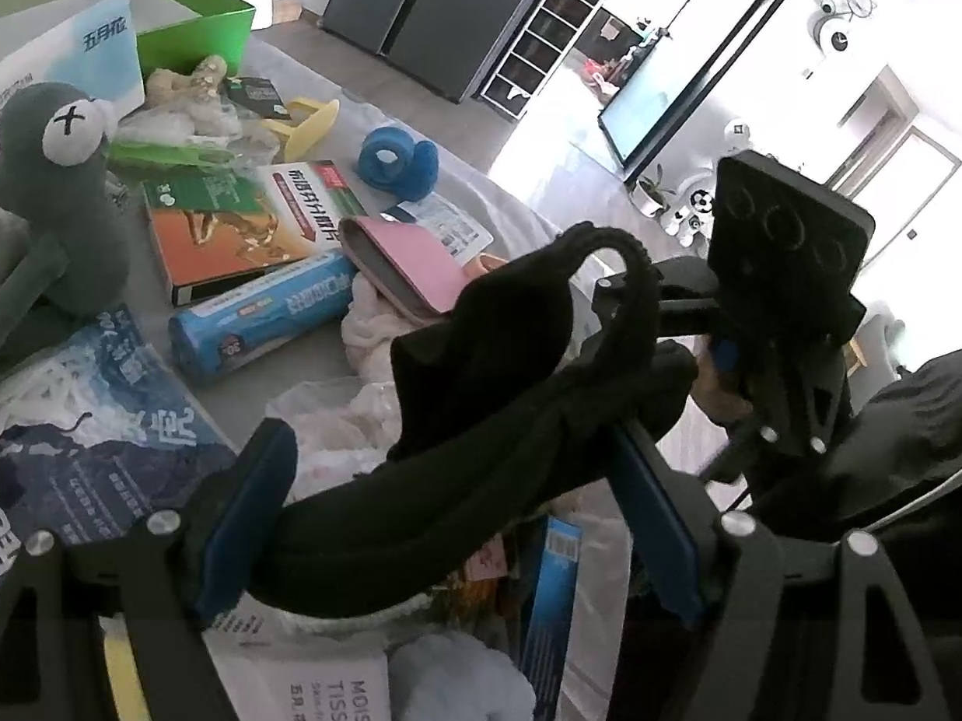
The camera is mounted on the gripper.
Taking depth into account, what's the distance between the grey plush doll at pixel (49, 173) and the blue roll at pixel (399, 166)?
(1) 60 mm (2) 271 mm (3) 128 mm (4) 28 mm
2
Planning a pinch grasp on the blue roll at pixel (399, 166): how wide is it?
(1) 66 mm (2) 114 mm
1
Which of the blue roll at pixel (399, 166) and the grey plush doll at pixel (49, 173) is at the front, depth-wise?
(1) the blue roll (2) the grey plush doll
2
